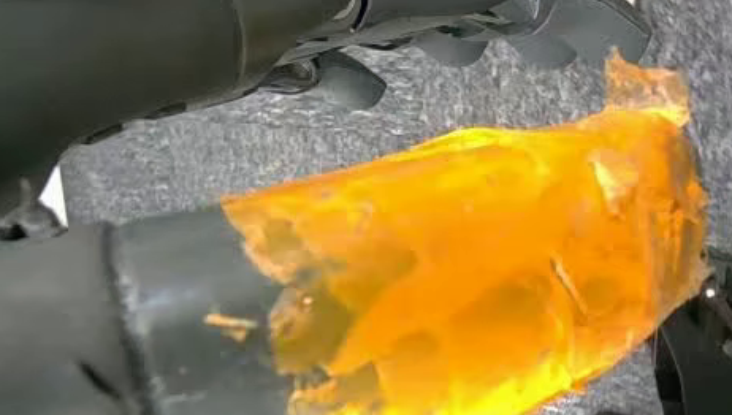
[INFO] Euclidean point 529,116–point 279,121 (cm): 28.3
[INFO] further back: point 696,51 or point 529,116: point 529,116
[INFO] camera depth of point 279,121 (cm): 70.9
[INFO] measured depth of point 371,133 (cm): 62.8
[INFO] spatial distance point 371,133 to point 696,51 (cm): 29.1
